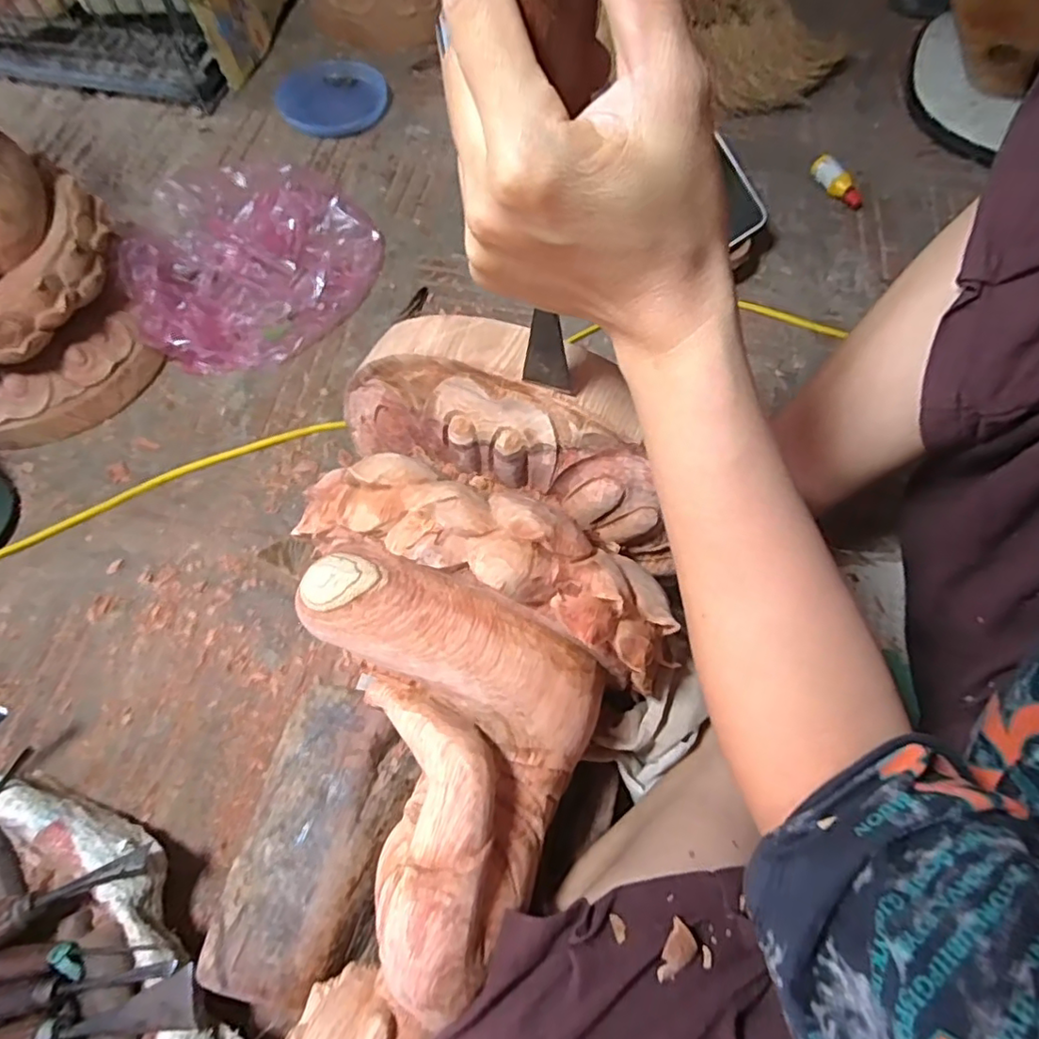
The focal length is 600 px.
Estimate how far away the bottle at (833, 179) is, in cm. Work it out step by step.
Opposite edges: (815, 159), (861, 207)
Real size: about 7.8 cm
Size in pixels = sqrt((861 - 815)^2 + (207 - 159)^2) = 66 px
Depth = focal length * real size / size in pixels = 600 * 7.8 / 66 = 70.9 cm
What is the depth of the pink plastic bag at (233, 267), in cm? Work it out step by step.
Opposite edges: (116, 259), (383, 259)
Real size: about 27.3 cm
Size in pixels = 383 - 116 = 267 px
Depth = focal length * real size / size in pixels = 600 * 27.3 / 267 = 61.3 cm
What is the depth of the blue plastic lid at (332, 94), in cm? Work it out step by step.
Opposite edges: (274, 99), (390, 99)
Real size: about 15.0 cm
Size in pixels = 390 - 274 = 116 px
Depth = focal length * real size / size in pixels = 600 * 15.0 / 116 = 77.6 cm
